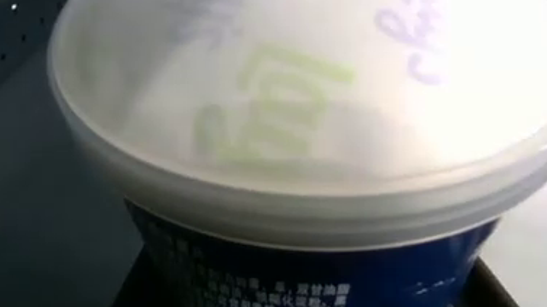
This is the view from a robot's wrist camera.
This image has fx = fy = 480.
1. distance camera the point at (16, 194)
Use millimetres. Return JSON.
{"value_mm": 288}
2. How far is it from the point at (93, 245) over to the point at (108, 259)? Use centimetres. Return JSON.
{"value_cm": 1.4}
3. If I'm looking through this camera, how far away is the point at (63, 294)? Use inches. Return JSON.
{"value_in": 9.8}
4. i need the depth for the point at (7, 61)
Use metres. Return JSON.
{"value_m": 0.365}
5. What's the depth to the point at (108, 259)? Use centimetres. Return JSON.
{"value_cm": 26.4}
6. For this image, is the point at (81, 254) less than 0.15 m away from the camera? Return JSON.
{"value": false}
